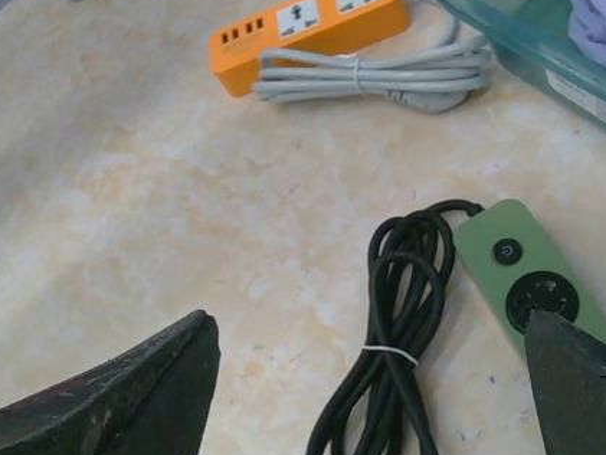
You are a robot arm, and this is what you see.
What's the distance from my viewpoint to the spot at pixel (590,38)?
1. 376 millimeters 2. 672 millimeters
1
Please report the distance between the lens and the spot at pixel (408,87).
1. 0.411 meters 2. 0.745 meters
1
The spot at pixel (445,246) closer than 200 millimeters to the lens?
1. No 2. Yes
1
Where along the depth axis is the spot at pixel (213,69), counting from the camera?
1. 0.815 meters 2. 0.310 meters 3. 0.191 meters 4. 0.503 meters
4
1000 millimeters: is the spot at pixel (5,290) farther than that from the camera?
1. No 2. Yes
1
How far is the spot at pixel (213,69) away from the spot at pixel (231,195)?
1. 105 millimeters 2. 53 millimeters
1
